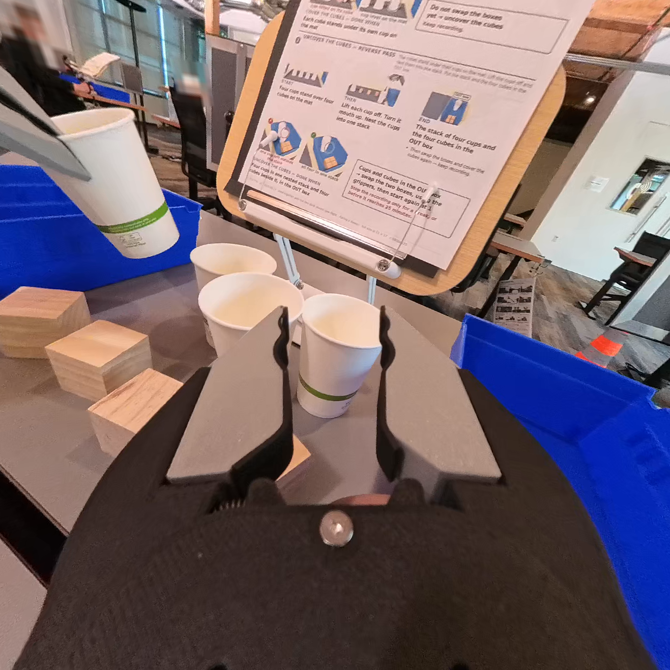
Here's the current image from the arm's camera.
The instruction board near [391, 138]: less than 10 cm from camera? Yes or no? no
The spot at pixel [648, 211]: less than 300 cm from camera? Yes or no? no
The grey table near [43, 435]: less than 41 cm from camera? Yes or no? yes
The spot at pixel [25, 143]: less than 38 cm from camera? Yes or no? yes
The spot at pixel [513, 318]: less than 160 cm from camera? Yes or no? no
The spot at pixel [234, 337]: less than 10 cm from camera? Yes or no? no
